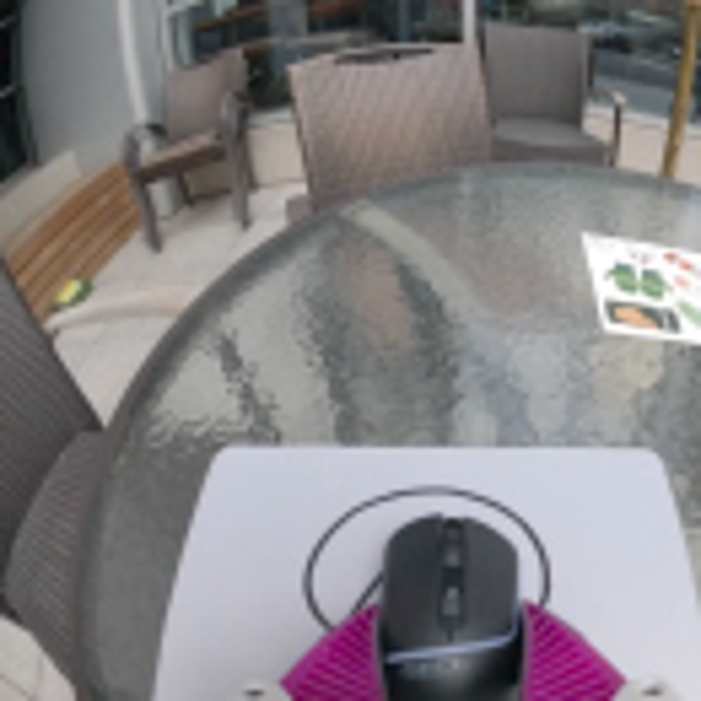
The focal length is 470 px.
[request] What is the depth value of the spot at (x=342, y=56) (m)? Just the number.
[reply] 1.066
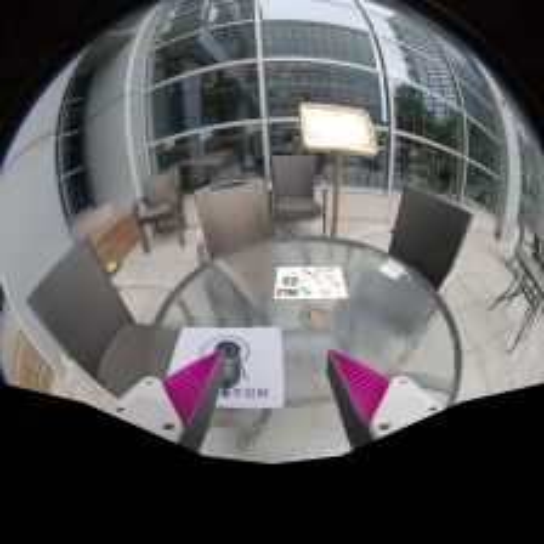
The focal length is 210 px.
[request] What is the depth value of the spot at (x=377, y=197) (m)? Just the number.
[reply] 2.750
